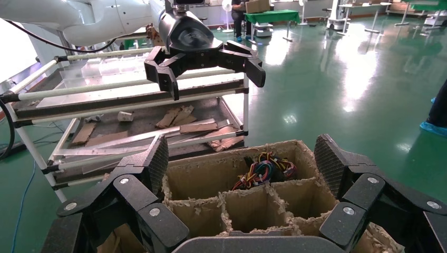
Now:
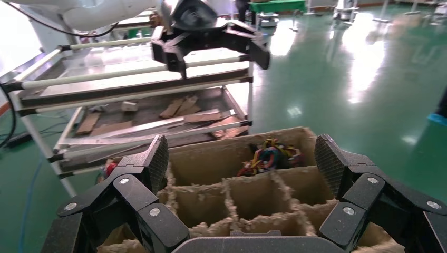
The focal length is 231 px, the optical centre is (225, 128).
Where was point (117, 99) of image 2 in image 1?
[114, 110]
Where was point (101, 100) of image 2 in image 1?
[97, 111]
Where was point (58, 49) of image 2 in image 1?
[54, 60]
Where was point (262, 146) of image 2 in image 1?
[257, 159]
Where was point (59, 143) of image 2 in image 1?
[54, 153]
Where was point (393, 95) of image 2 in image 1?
[386, 104]
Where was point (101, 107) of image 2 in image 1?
[97, 117]
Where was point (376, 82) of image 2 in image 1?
[369, 91]
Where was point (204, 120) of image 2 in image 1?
[200, 130]
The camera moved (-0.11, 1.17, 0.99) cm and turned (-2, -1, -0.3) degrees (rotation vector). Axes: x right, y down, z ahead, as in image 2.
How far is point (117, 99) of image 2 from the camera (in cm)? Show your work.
Same point in image 1: (114, 110)
Lens distortion: small
Without the rotation = (114, 110) rotated by (2, 1, 0.3) degrees = (119, 101)
Parallax in x = 119 − 117 = 2 px, too small to triangulate
Estimated depth ≈ 107.7 cm
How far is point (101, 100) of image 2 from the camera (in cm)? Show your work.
Same point in image 1: (97, 111)
Lens distortion: small
Without the rotation = (97, 111) rotated by (2, 1, 0.3) degrees = (102, 102)
Parallax in y = 102 − 100 = 2 px, too small to triangulate
Estimated depth ≈ 105.8 cm
